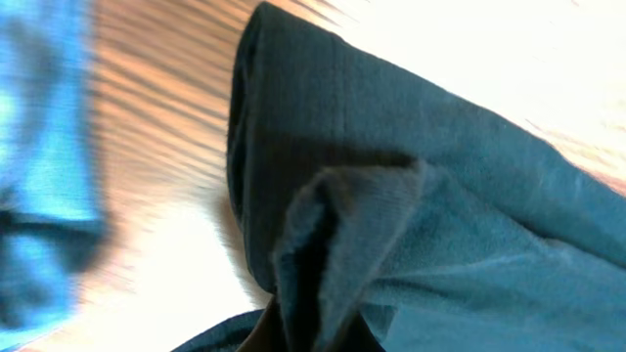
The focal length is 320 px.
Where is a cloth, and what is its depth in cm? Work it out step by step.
Pixel: (428, 228)
Endpoints: (228, 177), (593, 179)
Apparent size = √((593 − 228)² + (179 − 177)²) = 365 px
True size ≈ 17.2 cm
Distance from the camera = focal length × true size ÷ apparent size = 320 × 17.2 ÷ 365 = 15.1 cm
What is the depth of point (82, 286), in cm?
16.1
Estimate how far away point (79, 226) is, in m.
0.141
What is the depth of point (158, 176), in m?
0.142
